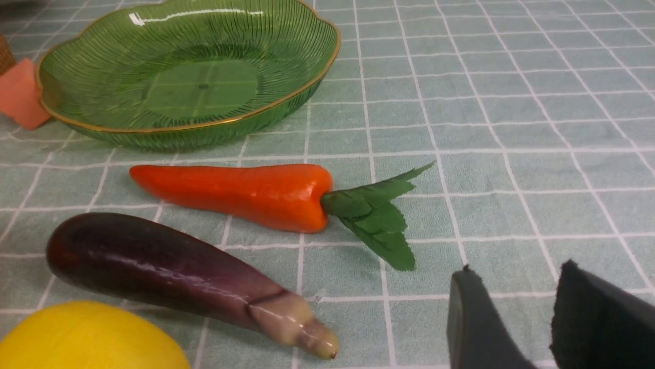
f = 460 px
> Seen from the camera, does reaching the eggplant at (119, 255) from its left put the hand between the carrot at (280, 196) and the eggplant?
no
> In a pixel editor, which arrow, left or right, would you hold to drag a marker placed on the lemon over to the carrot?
right
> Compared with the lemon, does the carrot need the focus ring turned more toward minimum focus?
no
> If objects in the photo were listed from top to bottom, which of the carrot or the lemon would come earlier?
the carrot
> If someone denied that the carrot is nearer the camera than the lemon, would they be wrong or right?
right
